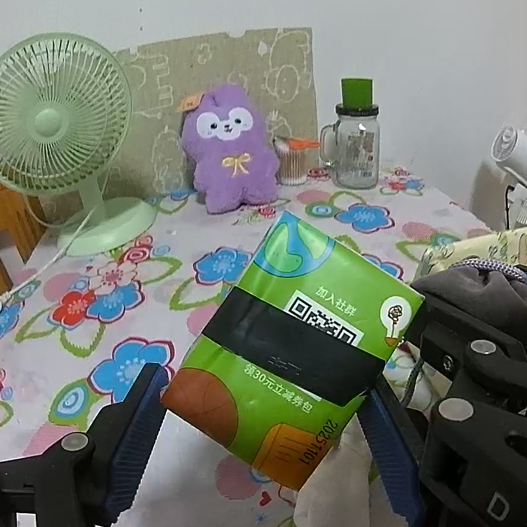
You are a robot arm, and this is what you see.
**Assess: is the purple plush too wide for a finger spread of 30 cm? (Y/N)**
N

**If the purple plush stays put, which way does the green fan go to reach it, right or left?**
right

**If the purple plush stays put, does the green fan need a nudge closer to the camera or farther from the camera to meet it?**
farther

